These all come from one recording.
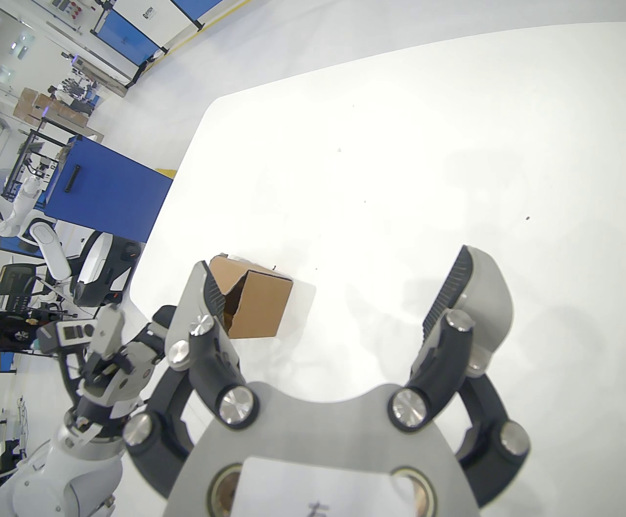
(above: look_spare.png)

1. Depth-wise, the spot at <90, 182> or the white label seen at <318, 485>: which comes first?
white label seen at <318, 485>
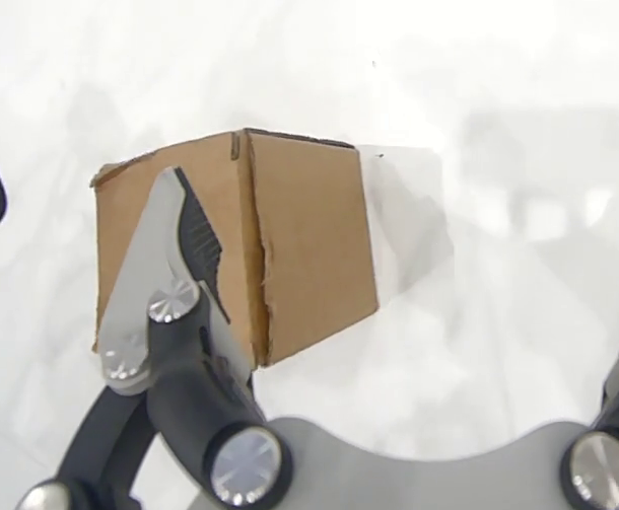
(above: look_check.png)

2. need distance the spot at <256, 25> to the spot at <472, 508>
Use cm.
26.8
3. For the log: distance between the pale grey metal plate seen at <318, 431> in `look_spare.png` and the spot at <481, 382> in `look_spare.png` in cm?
6.3
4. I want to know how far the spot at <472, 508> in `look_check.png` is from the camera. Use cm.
5.9
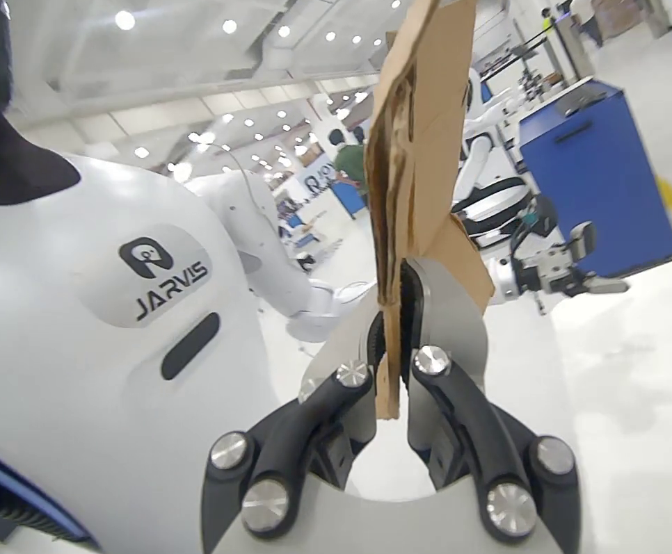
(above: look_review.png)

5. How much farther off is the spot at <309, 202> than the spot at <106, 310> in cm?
534.5
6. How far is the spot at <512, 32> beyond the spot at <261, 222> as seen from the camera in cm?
454.1
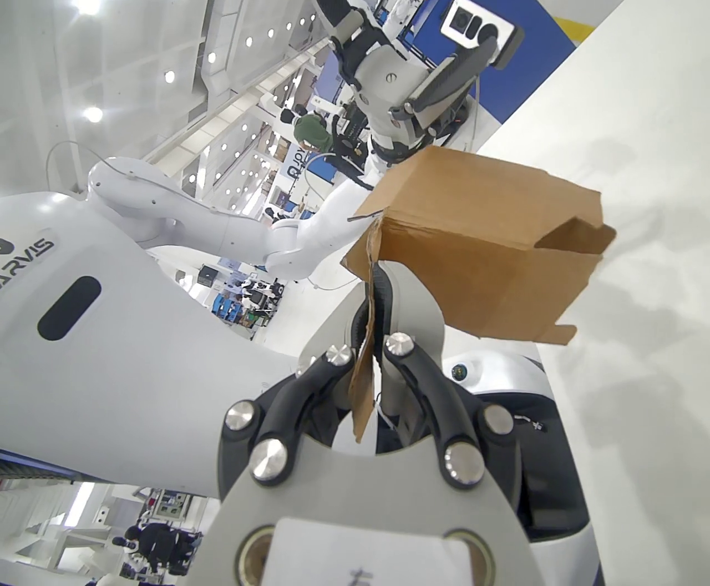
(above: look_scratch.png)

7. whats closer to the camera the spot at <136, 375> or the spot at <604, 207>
spot at <136, 375>
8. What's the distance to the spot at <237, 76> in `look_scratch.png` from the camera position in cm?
538.5
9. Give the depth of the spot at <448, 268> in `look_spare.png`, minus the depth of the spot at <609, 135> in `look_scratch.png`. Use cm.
-9.7
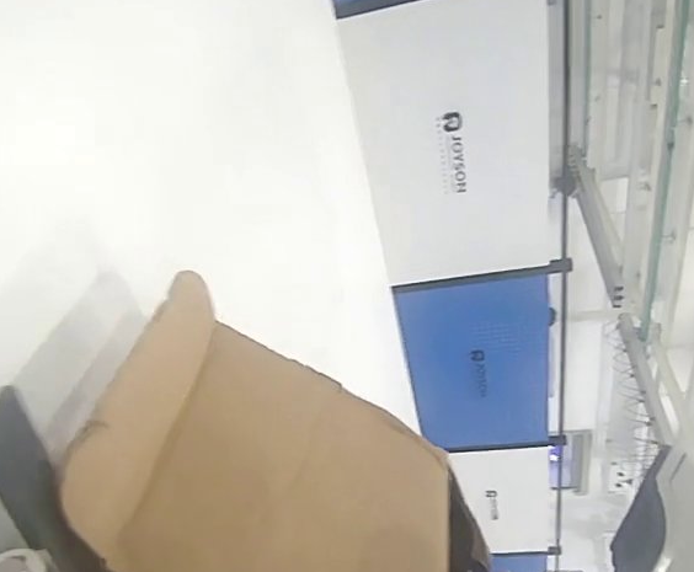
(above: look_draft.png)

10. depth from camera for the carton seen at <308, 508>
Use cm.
13.1
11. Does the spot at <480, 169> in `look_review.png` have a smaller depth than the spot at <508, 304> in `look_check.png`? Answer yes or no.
no
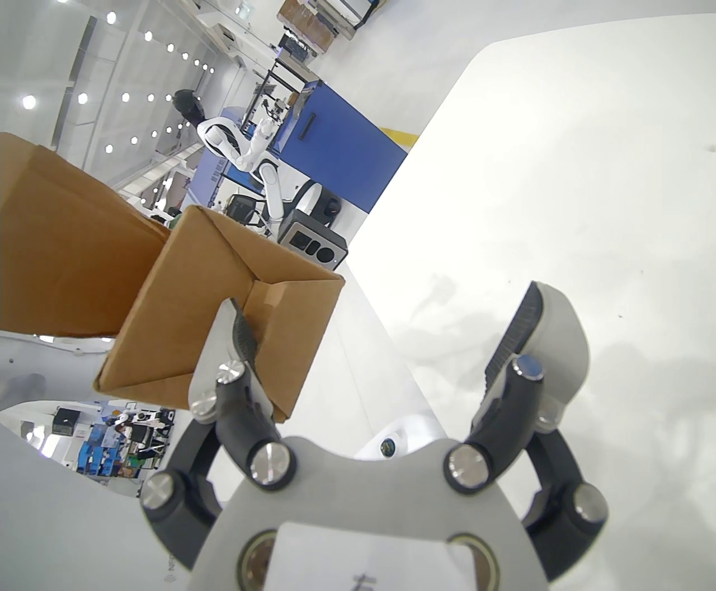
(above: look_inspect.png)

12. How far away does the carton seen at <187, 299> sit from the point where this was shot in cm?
11.4
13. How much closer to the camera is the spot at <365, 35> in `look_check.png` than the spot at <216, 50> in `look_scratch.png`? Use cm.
433.7
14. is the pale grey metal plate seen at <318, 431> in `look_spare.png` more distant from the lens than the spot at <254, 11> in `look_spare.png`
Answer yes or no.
no
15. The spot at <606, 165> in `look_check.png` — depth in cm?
18.1
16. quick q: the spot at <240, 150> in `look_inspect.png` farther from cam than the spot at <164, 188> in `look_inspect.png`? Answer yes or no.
no
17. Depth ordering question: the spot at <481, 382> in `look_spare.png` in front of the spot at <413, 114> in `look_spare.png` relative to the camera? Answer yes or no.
yes
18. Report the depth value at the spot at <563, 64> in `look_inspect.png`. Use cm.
40.0
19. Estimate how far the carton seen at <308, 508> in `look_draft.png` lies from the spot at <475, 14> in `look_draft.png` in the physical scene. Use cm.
294.3
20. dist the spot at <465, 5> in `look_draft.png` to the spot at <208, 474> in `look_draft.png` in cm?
294.5
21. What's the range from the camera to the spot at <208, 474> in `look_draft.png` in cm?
12.6
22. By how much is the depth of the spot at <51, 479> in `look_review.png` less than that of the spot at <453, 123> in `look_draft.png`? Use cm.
279.4
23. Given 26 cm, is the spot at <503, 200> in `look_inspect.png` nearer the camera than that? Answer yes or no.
no
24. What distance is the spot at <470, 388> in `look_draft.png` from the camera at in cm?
377.2
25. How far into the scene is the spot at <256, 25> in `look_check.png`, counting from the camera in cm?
27.1
